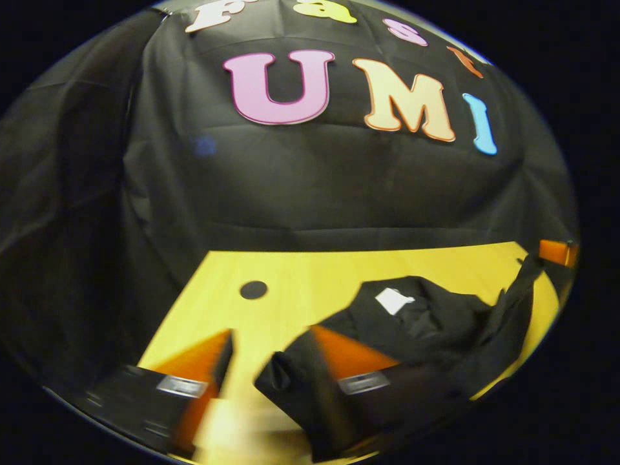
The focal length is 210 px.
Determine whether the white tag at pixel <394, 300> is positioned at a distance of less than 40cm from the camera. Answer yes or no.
yes
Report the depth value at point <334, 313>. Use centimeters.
28.7cm
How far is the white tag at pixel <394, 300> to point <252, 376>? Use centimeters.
24.6cm
